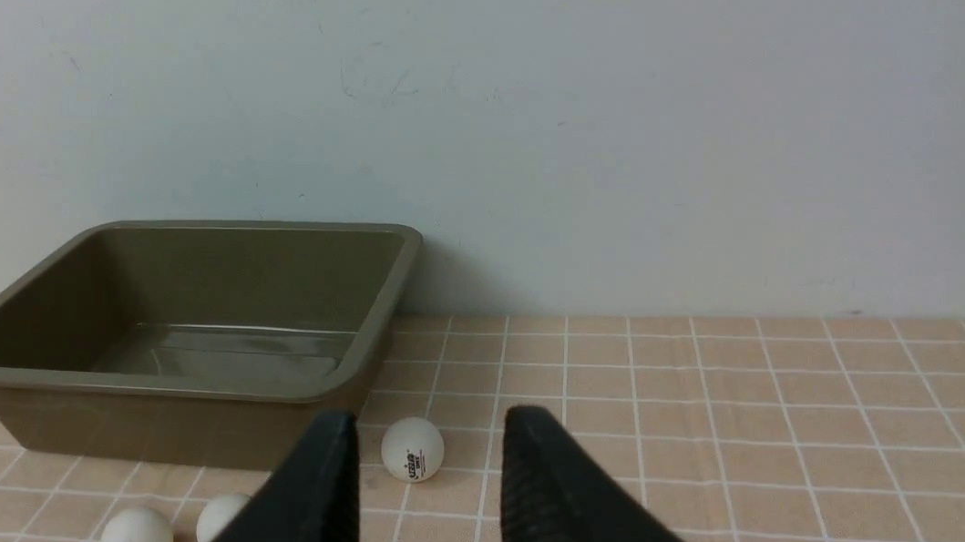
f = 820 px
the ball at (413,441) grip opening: 1.5 inches
